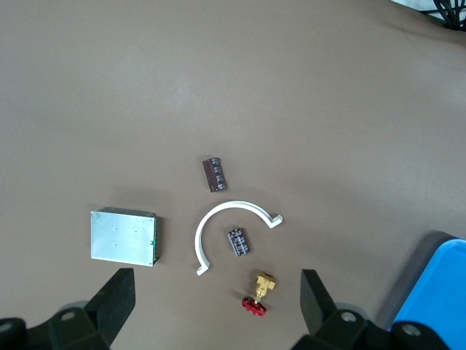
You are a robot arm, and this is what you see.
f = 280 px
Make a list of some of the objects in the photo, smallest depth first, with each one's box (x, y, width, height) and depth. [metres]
1. blue plastic bin: [394, 239, 72, 111]; 0.532 m
2. brass valve: [254, 271, 22, 32]; 0.543 m
3. silver metal box: [90, 207, 67, 59]; 0.547 m

